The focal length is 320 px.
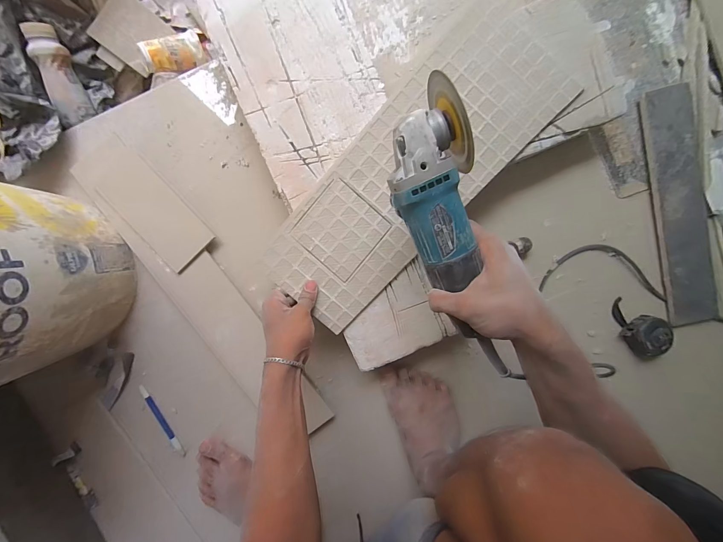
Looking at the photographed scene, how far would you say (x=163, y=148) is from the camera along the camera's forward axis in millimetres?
531

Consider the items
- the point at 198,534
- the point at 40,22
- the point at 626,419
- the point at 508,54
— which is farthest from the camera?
the point at 198,534

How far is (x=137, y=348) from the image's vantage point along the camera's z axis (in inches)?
21.97

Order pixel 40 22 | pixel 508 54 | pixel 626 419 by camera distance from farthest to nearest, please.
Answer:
pixel 40 22 → pixel 508 54 → pixel 626 419

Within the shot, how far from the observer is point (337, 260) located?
18.68 inches

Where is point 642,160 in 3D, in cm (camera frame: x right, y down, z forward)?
(45.6, -17.9, 51.9)

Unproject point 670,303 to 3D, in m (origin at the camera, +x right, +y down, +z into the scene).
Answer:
(0.534, 0.056, 0.553)

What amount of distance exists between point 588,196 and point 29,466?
3.317 ft

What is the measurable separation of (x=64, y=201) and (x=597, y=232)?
0.85 m

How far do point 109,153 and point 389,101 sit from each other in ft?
1.52

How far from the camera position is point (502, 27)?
1.437ft

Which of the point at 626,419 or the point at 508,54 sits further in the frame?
the point at 508,54

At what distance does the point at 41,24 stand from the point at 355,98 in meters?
0.51

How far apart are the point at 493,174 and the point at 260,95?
0.35 m

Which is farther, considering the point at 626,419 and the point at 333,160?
the point at 333,160

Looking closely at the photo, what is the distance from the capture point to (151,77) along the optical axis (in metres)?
0.56

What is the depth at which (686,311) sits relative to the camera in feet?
1.84

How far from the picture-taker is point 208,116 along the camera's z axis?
0.53 m

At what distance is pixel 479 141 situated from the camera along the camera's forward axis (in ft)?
1.51

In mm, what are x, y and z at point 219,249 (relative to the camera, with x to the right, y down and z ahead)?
(-243, -36, 547)

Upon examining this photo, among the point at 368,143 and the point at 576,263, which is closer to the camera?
the point at 368,143

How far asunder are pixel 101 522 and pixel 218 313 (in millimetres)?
450

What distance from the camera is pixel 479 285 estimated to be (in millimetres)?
318
